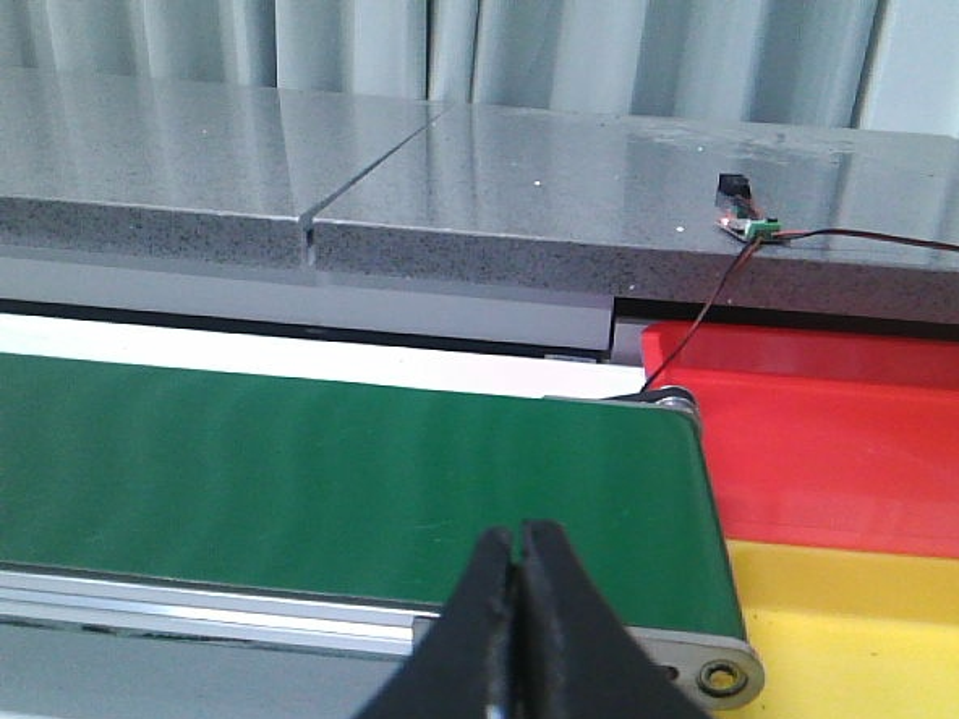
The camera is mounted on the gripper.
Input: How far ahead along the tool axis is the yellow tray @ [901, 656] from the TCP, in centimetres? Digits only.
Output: 18.5
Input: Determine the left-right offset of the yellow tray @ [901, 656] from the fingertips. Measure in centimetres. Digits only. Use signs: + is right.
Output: 16.3
